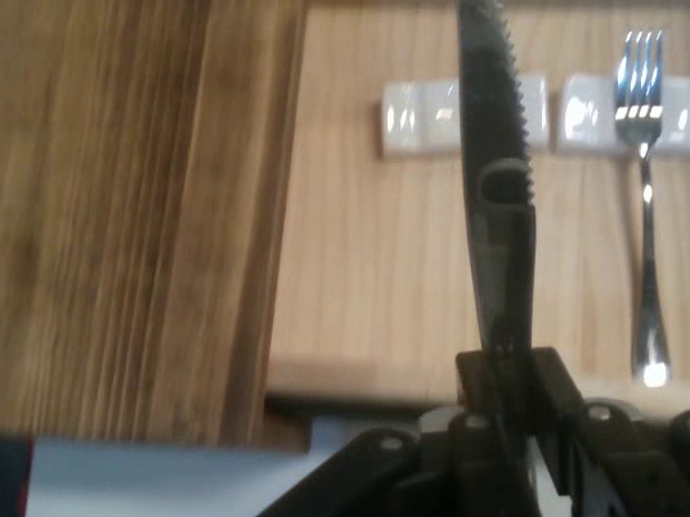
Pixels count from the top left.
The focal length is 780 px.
Quick one: the spot at pixel <312, 431> nearer the lens than the blade at <489, 98>? Answer yes or no.
no
What's the as-the-crow-flies distance from the blade at <489, 98> to the spot at pixel <339, 428> (meters)? Leave out the unit.
0.325
How far from the camera would you say the spot at pixel <131, 255> is (meters)? Leave out the unit.
0.386
